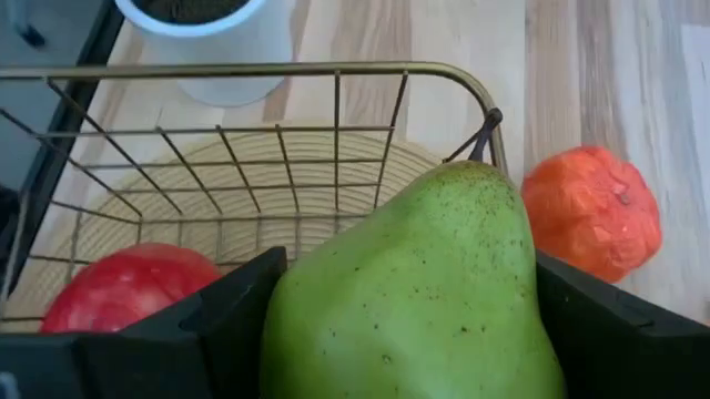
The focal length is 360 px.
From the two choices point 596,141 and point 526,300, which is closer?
point 526,300

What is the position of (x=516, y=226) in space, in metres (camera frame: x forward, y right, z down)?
(0.079, 0.035, 0.006)

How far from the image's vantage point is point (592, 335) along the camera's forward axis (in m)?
0.069

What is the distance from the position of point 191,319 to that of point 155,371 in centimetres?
1.4

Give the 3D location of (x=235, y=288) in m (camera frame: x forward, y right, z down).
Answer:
(0.076, -0.026, 0.019)

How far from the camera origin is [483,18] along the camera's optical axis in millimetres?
277

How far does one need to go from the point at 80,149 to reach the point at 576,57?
362mm

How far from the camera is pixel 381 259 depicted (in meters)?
0.070

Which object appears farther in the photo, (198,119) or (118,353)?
(198,119)

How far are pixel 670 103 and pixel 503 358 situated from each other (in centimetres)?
30.4

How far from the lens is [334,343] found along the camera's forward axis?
0.214 feet

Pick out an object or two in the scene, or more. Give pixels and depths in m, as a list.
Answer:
- green speckled fruit [411,276]: 0.068 m

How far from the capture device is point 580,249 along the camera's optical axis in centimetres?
20.2

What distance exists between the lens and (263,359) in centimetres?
7.8

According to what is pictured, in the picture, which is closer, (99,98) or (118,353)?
(118,353)

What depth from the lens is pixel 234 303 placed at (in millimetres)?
71

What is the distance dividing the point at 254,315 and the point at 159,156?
201 mm

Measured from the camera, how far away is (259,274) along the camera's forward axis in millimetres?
84
